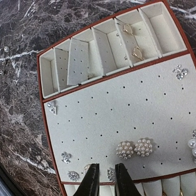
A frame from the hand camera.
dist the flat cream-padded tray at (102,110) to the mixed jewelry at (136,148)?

about 1.6 inches

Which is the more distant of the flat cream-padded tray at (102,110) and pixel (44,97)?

pixel (44,97)

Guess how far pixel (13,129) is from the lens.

about 8.0 inches

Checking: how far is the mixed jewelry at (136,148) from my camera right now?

about 3.8 inches

